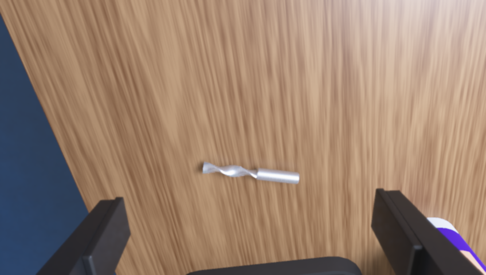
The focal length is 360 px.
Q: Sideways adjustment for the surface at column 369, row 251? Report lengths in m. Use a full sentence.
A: Centering the tool tip on the surface at column 369, row 251 calls for a sideways translation of 0.138 metres right.
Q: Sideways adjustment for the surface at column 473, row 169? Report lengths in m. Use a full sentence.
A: Centering the tool tip on the surface at column 473, row 169 calls for a sideways translation of 0.222 metres right.
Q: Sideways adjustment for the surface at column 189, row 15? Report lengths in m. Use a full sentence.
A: Centering the tool tip on the surface at column 189, row 15 calls for a sideways translation of 0.042 metres left.
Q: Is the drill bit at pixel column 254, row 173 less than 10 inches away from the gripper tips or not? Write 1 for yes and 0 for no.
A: 1
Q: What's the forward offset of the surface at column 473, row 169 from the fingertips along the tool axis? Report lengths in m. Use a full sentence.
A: Looking down the gripper's axis, the fingertips are behind the surface at column 473, row 169 by 0.210 metres.
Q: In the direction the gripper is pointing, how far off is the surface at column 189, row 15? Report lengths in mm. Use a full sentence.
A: Moving straight along its axis, the tool tip reaches the level of the surface at column 189, row 15 after 196 millimetres.
